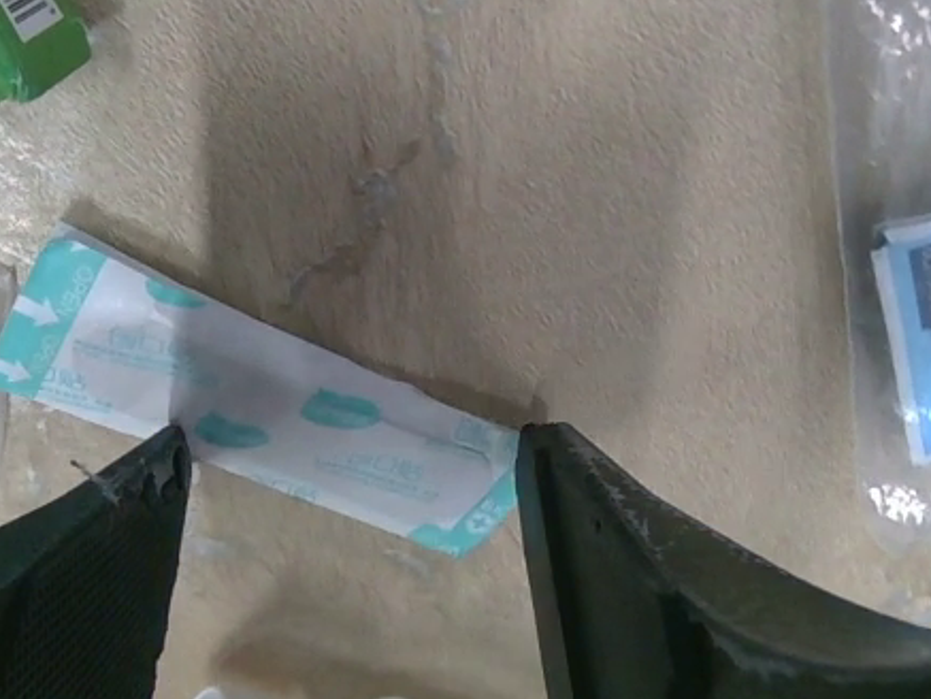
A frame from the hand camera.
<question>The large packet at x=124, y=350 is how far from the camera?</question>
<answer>Close to 13.8 cm.</answer>
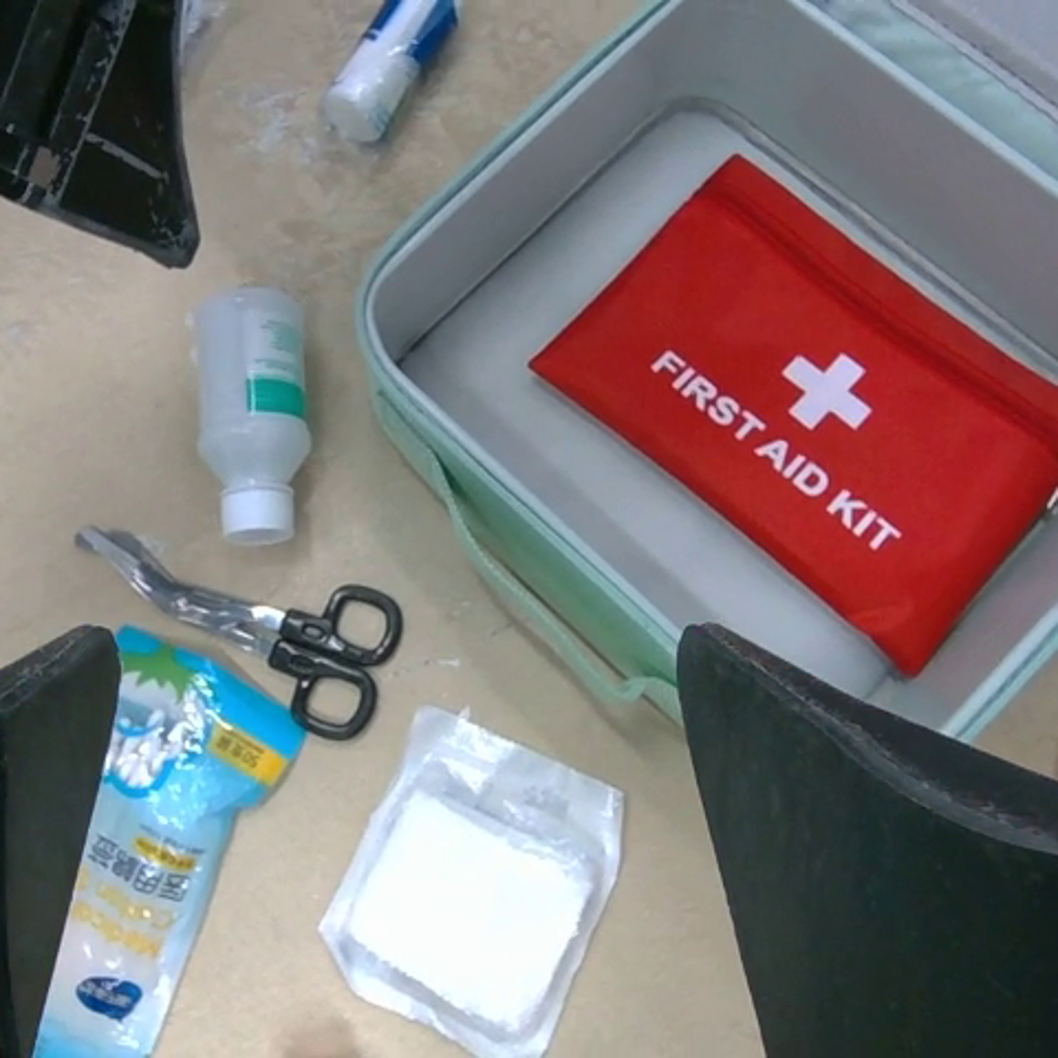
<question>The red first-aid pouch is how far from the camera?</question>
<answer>Close to 37.3 cm.</answer>
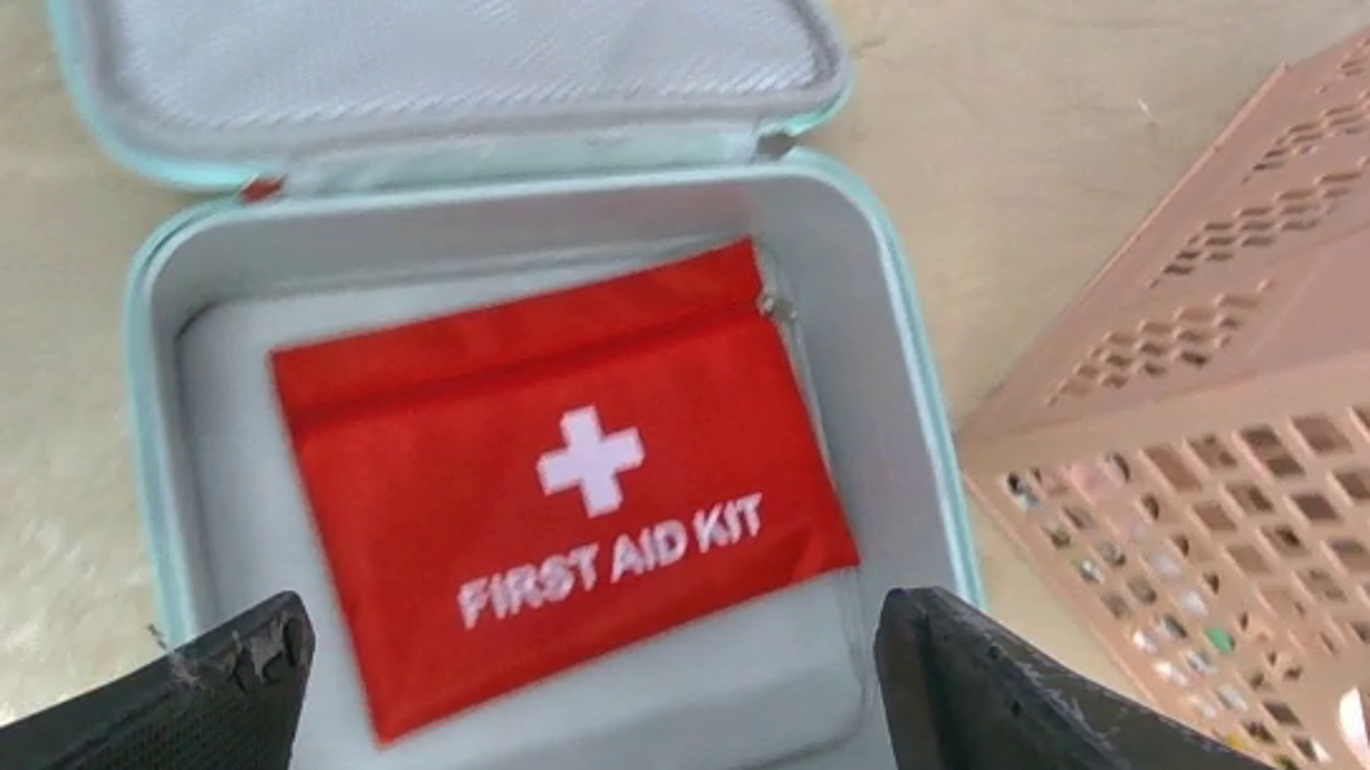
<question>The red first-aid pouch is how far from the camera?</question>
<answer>Close to 38.9 cm.</answer>
